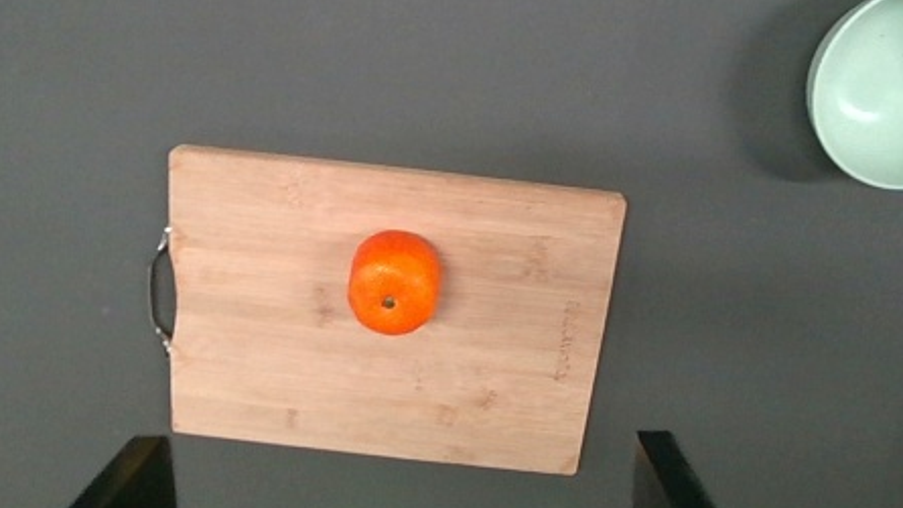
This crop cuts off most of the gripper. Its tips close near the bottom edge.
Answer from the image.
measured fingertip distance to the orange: 0.367 metres
